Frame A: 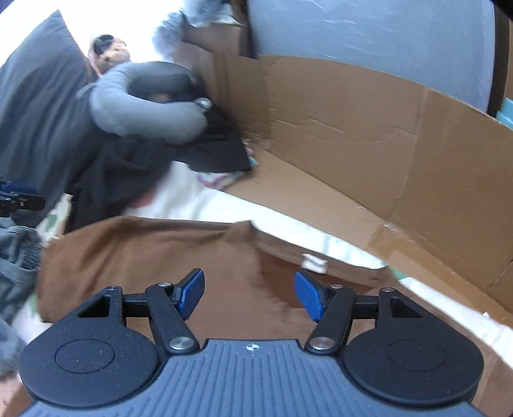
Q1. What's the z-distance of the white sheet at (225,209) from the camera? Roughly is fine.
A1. 37 cm.

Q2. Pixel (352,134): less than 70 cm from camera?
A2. Yep.

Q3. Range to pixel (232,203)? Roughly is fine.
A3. 38 cm.

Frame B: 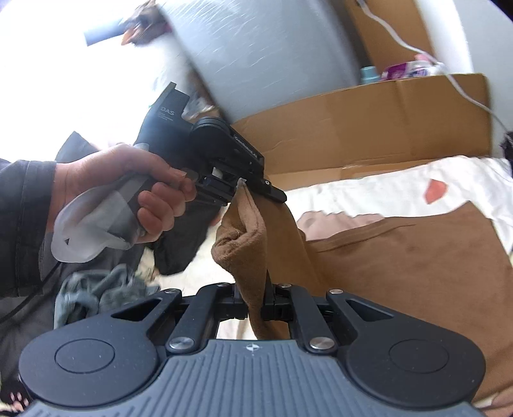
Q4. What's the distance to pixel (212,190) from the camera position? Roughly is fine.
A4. 29 cm.

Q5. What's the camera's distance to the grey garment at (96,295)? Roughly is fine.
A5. 46 cm.

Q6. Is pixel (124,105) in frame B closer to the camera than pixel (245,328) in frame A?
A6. Nope.

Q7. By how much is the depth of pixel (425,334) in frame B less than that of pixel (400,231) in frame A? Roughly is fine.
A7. 28 cm.

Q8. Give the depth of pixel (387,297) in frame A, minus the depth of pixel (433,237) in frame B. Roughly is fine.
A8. -24 cm.

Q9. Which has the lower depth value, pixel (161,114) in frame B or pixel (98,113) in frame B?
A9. Pixel (161,114) in frame B.

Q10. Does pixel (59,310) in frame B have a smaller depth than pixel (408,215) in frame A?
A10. Nope.

